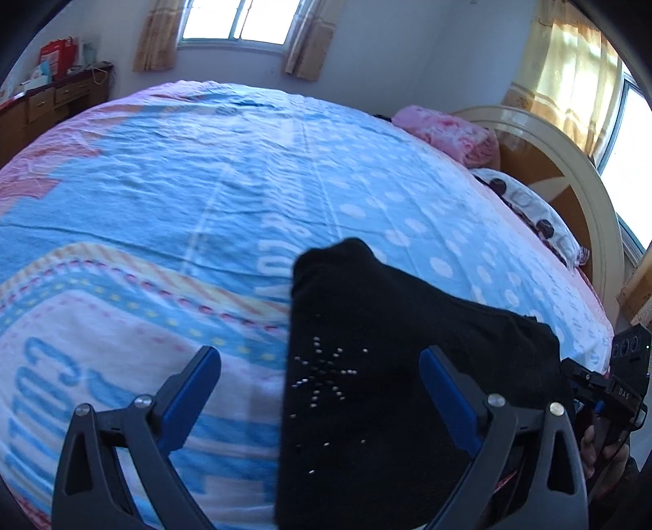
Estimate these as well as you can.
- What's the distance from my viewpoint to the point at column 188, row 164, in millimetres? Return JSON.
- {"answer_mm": 251}
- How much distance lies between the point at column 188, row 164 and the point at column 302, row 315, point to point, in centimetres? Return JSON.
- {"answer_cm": 25.2}
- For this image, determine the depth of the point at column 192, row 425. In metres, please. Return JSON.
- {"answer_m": 0.072}
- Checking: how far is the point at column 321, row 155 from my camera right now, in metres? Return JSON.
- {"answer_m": 0.391}
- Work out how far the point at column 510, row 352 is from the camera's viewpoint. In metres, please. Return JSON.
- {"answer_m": 0.148}
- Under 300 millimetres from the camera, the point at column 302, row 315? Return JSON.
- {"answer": true}
